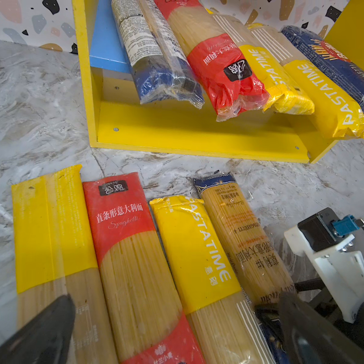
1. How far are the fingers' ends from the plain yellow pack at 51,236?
Looks like 20.5 cm.
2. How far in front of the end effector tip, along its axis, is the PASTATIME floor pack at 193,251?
14.8 cm in the pointing direction.
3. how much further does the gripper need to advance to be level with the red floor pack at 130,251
13.1 cm ahead.
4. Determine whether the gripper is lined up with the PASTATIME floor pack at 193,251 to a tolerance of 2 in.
No.
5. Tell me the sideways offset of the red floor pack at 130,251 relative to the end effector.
About 5.5 cm to the left.
